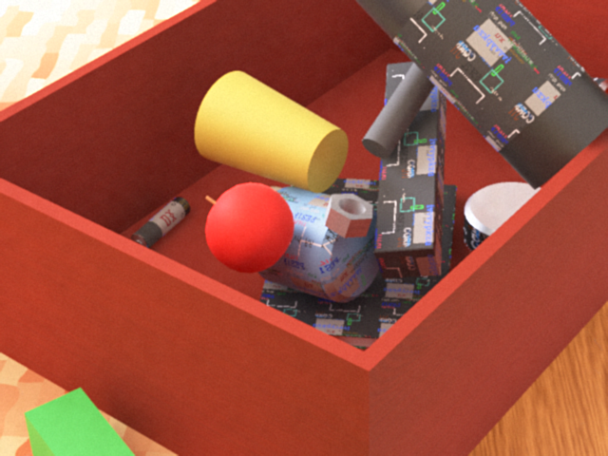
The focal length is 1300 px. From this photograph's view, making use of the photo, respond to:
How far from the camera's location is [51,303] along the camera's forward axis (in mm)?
937

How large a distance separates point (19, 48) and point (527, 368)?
0.747 metres

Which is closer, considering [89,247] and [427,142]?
[89,247]

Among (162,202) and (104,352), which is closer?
(104,352)

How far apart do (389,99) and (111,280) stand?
29.5 cm

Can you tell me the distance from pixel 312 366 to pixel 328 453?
0.224ft

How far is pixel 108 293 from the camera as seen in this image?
881mm

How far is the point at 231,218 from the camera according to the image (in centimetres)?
94.6

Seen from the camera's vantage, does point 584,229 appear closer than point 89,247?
No

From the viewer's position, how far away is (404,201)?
100.4cm

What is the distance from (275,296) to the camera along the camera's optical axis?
1049 millimetres

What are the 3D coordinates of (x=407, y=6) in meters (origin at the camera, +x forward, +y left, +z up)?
(0.945, -0.075, 0.162)

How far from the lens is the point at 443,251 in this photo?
1093mm

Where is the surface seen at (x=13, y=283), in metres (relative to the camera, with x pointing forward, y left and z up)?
(0.958, 0.214, -0.041)

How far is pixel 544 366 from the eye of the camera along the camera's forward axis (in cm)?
98.9

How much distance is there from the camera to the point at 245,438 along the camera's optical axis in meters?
0.863

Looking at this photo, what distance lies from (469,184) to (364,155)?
0.109 meters
